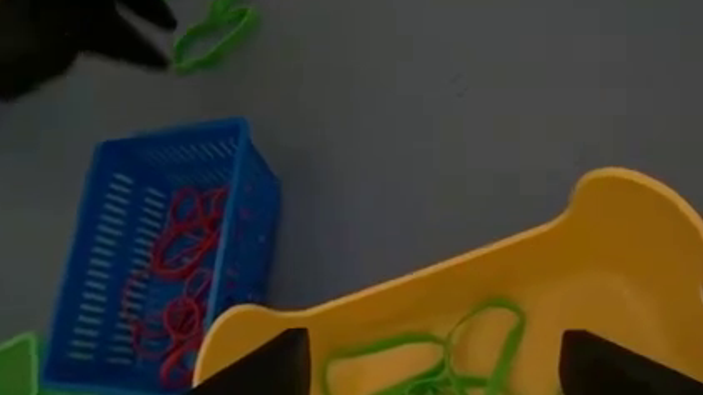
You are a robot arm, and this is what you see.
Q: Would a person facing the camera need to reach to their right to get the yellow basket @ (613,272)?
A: no
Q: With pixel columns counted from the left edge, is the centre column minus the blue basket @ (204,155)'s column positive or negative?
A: positive
